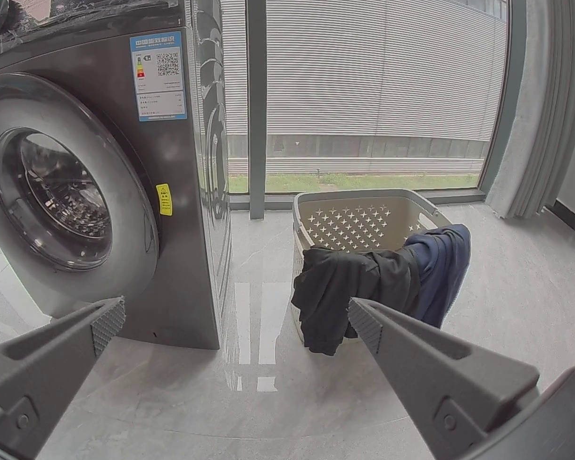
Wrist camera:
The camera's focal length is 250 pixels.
Using depth, how far is the basket at pixel (x=365, y=217) from the machine at pixel (x=87, y=145)? In inches, please.
~27.5 inches
Tell me how far into the scene the spot at pixel (x=46, y=289) sits, measured from the camera. In inches, please.
18.0 inches.
What's the range from the camera to the basket at pixel (x=365, y=217)? In inches, please.
Its depth is about 28.8 inches.
Say the depth of the machine at pixel (x=87, y=145). In inches, please.
I'd say 9.1 inches.
Estimate the camera's range to the spot at pixel (x=254, y=120). In inches, please.
I'd say 33.9 inches.
So how far away from us is the spot at pixel (x=401, y=115) in this picture? In inches, please.
Roughly 43.8 inches.
I'd like to know which is nearer the camera: the spot at pixel (x=263, y=372) or the spot at pixel (x=97, y=255).
The spot at pixel (x=97, y=255), I think.
